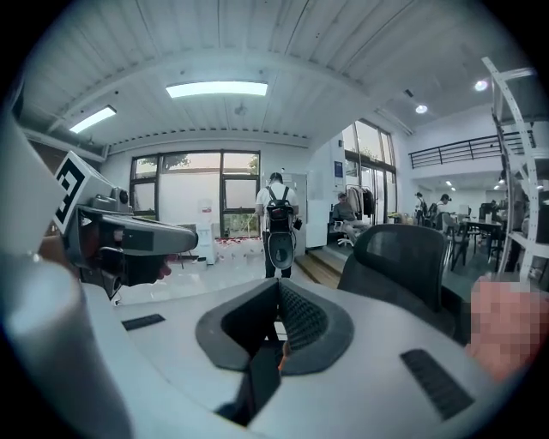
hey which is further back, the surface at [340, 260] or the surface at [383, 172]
surface at [383, 172]

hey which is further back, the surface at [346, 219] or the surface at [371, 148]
surface at [371, 148]

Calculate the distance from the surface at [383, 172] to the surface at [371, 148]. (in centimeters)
110

